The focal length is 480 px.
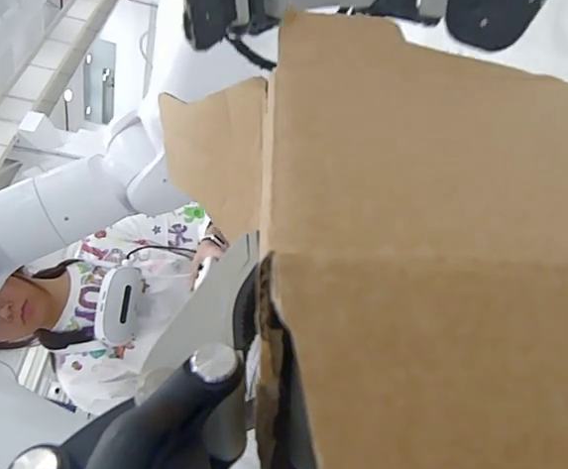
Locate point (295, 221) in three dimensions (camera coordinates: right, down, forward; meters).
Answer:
(0.001, -0.002, 0.061)

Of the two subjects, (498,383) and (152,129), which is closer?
(498,383)

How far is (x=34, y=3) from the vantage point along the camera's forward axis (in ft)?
19.376

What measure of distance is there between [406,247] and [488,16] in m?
0.164

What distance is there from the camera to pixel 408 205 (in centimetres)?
6.4

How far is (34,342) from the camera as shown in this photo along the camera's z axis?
0.933 m

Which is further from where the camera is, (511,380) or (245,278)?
(245,278)

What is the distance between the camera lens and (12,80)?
18.902ft

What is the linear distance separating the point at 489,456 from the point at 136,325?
3.149ft

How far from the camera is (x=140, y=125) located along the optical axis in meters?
0.532

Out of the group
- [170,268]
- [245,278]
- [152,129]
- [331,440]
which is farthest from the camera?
[170,268]

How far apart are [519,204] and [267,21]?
0.172 meters

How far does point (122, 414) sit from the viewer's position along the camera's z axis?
0.077 meters

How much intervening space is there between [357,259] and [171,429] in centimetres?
4.1

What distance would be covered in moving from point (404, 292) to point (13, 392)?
49.1 centimetres

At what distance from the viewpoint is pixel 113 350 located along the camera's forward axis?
93.3 centimetres

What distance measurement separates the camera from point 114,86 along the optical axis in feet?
19.806

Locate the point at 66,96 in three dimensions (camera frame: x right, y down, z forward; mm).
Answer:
(-2758, -1750, 5886)

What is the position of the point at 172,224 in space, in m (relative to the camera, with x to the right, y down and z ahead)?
(-0.248, -0.025, 1.042)

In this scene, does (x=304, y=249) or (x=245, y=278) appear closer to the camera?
(x=304, y=249)

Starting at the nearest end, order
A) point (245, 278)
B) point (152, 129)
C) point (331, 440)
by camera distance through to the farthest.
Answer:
point (331, 440), point (245, 278), point (152, 129)

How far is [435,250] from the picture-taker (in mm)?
57

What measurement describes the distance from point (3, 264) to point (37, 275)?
1.290ft
